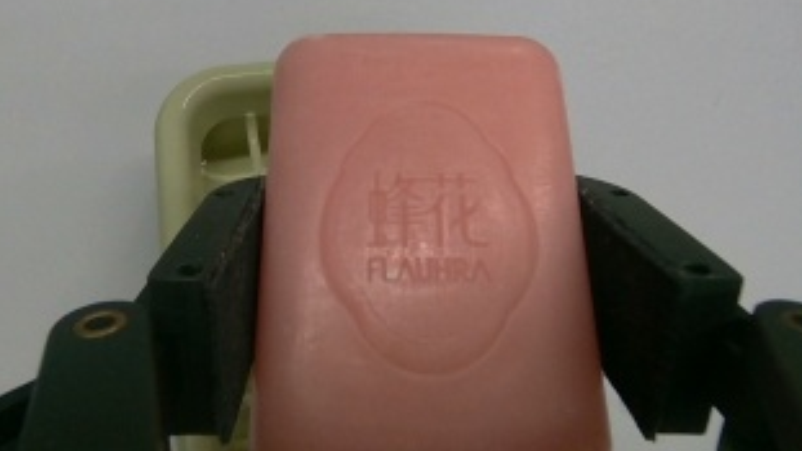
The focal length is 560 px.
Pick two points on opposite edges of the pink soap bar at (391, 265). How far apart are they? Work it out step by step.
True span: about 4.8 cm
Edges: (264, 265), (584, 265)
Span in the image = 584 - 264 = 320 px
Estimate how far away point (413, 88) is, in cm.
9.0
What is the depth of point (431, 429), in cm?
7.3
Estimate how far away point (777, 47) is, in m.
0.228
